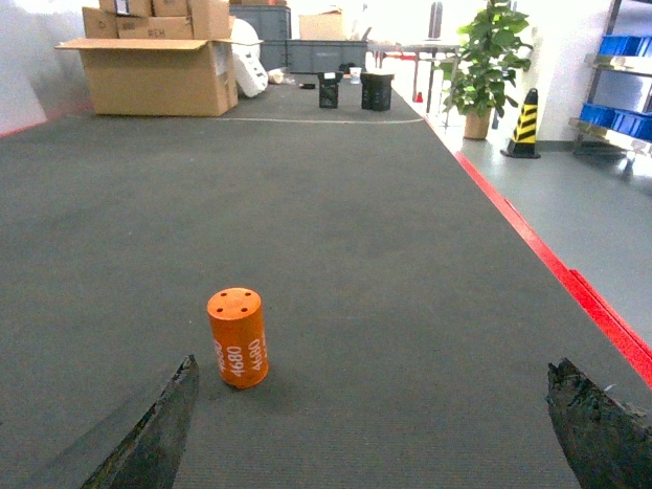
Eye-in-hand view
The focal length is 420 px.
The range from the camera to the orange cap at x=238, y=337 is 13 inches.
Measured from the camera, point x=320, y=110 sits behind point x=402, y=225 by 37 inches.
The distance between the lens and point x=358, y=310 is 19 inches.
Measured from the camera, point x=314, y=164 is 39 inches away.
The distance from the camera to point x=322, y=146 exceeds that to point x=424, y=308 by 27 inches.
